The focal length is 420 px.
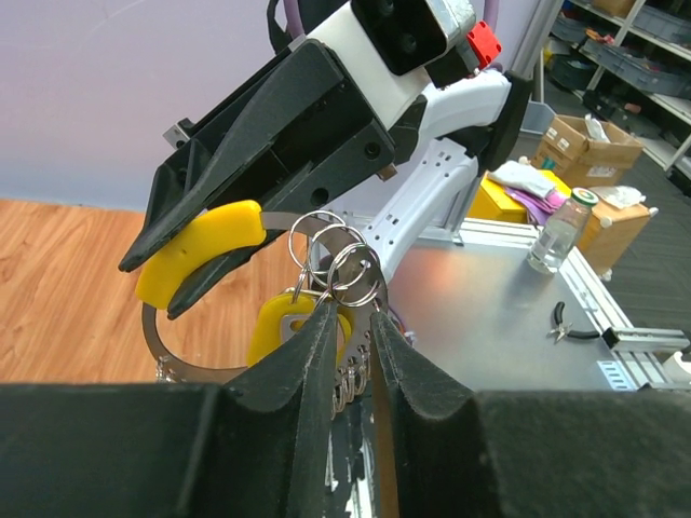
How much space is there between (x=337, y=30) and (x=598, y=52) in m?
5.563

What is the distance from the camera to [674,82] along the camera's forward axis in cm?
403.7

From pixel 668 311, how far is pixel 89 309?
2.670 metres

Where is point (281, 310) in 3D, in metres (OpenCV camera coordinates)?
(-0.025, 0.017, 0.151)

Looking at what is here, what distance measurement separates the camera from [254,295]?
645 mm

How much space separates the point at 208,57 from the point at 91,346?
1.455 feet

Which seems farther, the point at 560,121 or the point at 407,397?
the point at 560,121

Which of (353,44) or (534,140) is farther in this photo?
(534,140)

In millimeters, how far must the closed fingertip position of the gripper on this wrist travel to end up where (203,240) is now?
64

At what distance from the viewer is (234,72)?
0.649 meters

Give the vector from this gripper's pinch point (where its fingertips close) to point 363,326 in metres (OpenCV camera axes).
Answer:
(0.005, 0.005, 0.009)

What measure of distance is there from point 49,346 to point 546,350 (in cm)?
71.0

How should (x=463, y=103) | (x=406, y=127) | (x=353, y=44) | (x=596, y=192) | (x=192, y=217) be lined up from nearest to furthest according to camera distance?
1. (x=192, y=217)
2. (x=353, y=44)
3. (x=406, y=127)
4. (x=463, y=103)
5. (x=596, y=192)

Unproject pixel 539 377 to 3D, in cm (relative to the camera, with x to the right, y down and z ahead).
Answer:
(28.3, 17.3, 63.4)

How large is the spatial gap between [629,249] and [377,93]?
3017mm

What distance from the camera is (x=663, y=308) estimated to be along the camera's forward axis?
2253mm

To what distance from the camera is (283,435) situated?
0.050 metres

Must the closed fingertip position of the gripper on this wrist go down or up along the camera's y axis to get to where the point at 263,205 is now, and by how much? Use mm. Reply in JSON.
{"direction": "up", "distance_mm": 43}

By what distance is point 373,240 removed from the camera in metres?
0.515

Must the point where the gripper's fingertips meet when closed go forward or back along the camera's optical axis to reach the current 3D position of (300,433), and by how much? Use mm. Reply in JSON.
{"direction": "back", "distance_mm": 91}

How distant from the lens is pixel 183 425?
32 mm

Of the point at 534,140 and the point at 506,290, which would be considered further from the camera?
the point at 534,140

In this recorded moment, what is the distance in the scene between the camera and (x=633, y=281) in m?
2.397

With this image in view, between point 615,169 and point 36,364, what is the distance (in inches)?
70.05

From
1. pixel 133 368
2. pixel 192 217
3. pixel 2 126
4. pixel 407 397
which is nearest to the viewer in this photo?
pixel 407 397

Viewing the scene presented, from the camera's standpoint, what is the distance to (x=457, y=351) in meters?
0.643

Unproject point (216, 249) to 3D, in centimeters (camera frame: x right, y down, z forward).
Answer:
(-5.3, -0.5, 16.3)
